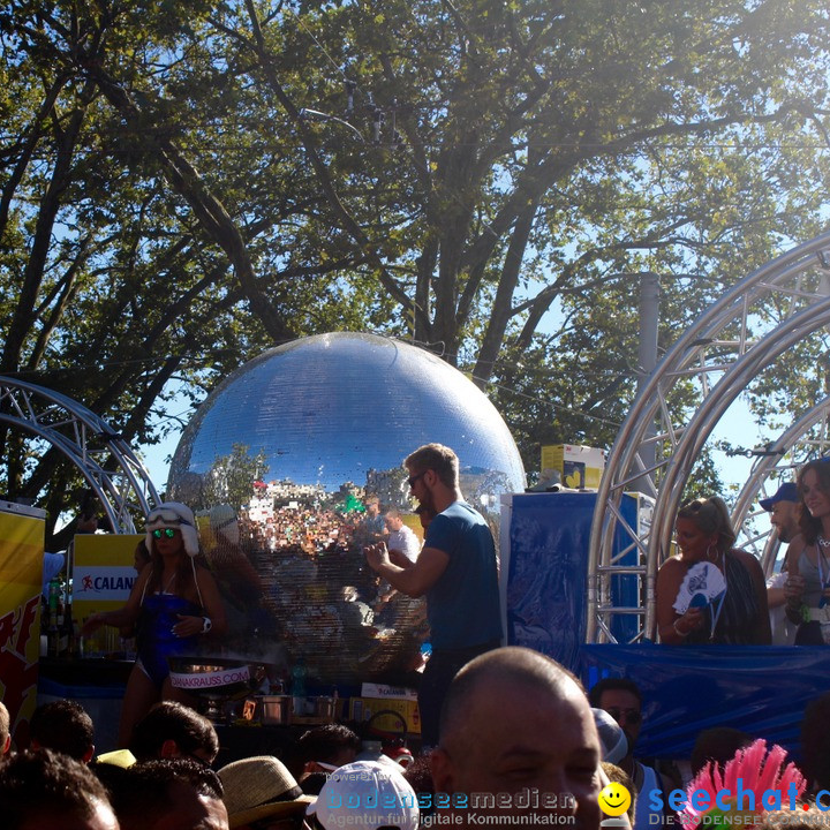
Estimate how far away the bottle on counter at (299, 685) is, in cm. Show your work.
Edges: (296, 663), (296, 706)
True size ≈ 25.7 cm
Size in pixels = 706 - 663 = 43 px
Focal length ≈ 1260 px
Depth = focal length × true size / size in pixels = 1260 × 25.7 / 43 = 753.1 cm
